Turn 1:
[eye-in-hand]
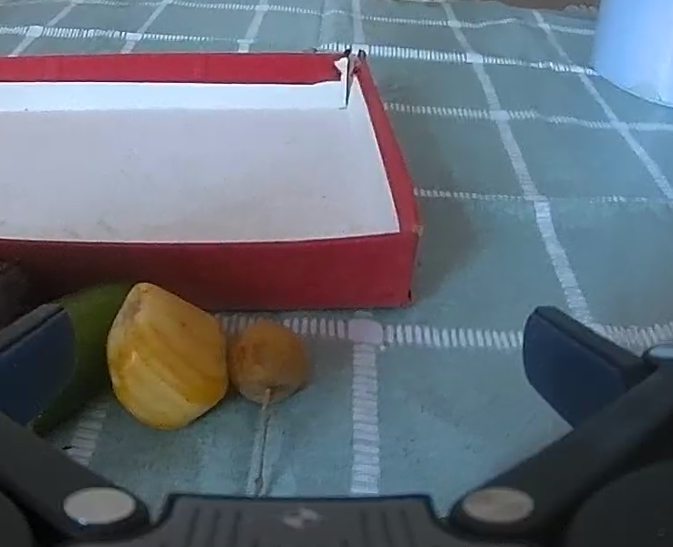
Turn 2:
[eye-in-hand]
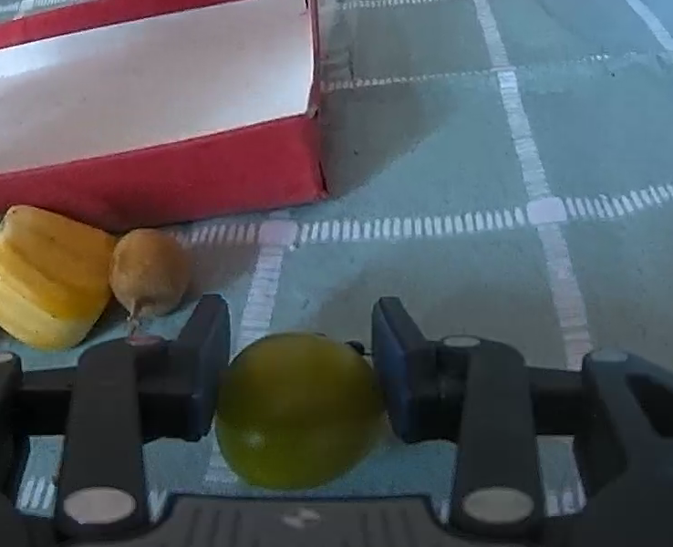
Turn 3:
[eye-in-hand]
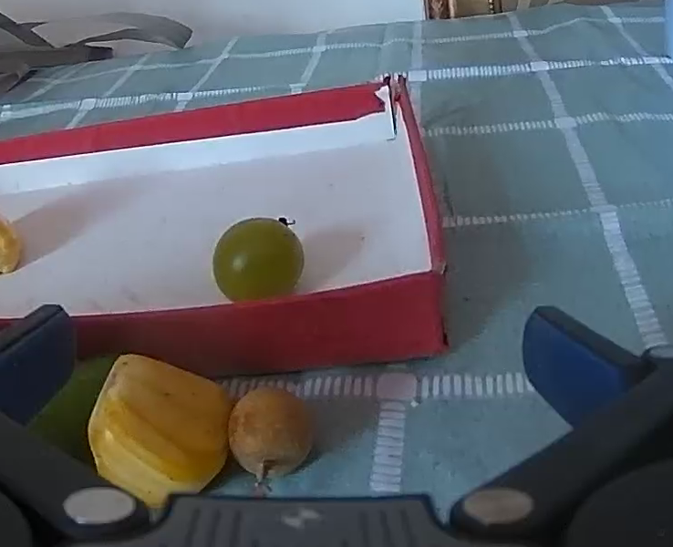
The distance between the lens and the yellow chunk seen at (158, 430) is 18.1 centimetres.
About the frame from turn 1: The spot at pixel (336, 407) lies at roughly 22.9 centimetres from the camera.
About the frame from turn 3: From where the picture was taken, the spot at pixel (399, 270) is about 27.7 centimetres away.
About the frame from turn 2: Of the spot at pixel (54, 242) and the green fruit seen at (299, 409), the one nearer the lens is the green fruit seen at (299, 409).
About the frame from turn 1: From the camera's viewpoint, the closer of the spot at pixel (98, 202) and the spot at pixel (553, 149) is the spot at pixel (98, 202).
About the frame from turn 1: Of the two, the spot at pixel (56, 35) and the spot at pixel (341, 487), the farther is the spot at pixel (56, 35).
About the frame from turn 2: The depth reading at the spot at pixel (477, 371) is 9.2 centimetres.
